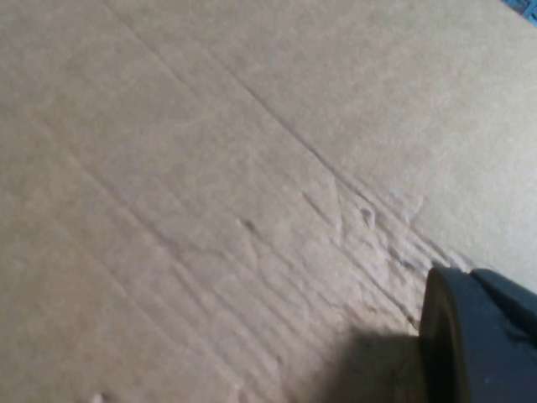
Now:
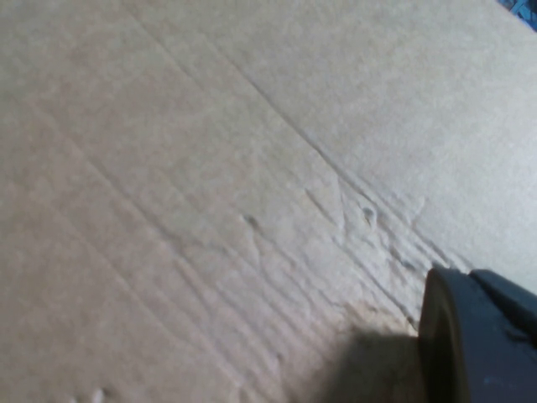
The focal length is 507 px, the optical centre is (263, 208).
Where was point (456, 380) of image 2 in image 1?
on the gripper
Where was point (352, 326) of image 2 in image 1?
[352, 326]
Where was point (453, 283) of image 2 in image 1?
on the gripper
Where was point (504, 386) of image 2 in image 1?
on the gripper
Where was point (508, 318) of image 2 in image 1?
on the gripper
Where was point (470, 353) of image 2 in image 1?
on the gripper
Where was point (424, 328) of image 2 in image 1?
on the gripper
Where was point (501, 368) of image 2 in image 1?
on the gripper
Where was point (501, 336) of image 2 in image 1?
on the gripper
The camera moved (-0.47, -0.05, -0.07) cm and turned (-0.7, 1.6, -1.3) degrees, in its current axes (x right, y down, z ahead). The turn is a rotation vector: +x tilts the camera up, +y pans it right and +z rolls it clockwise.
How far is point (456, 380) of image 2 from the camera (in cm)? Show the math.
In image 1: it moves with the camera, so can't triangulate
Depth ≈ 7.6 cm
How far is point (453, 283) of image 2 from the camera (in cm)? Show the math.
In image 1: it moves with the camera, so can't triangulate
Depth ≈ 10.7 cm
